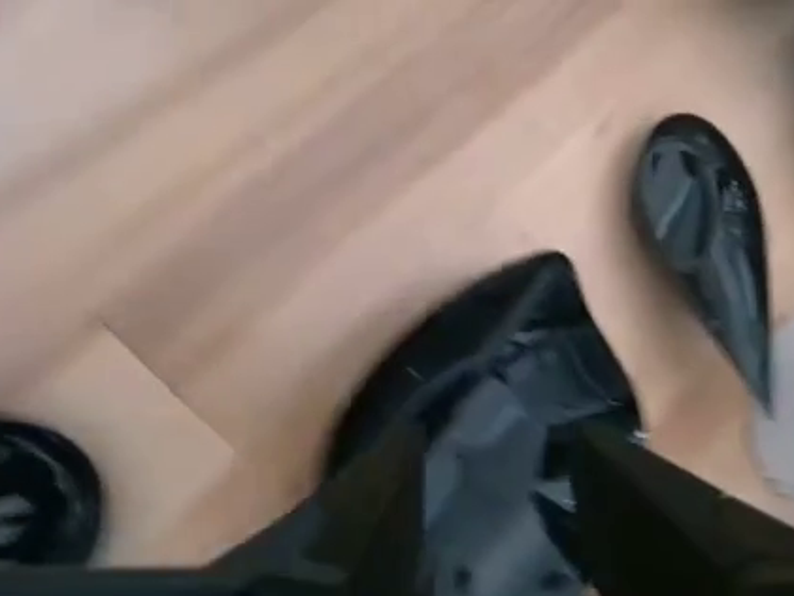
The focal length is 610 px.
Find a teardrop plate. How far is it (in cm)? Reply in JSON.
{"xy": [706, 227], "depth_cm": 19.2}
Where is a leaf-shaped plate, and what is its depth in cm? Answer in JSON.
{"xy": [498, 359], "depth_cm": 14.0}
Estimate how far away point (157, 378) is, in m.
0.137
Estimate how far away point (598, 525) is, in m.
0.092
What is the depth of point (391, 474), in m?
0.081
